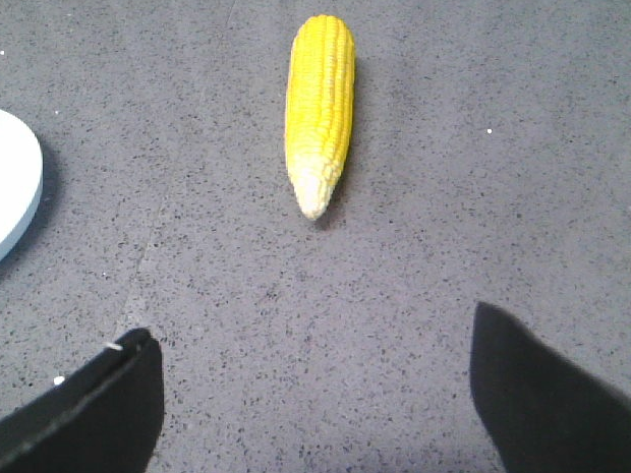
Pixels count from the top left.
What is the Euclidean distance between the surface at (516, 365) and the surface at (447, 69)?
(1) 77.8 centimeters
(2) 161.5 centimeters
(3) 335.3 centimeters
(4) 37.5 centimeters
(4) 37.5 centimeters
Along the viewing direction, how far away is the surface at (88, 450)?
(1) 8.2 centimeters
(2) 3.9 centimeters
(1) 8.2 centimeters
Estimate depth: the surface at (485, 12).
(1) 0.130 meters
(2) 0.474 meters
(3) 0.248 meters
(2) 0.474 meters
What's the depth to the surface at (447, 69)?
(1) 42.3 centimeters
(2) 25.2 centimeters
(1) 42.3 centimeters
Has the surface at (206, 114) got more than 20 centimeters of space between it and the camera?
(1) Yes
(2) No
(1) Yes
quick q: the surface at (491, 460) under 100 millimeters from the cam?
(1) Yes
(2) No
(2) No
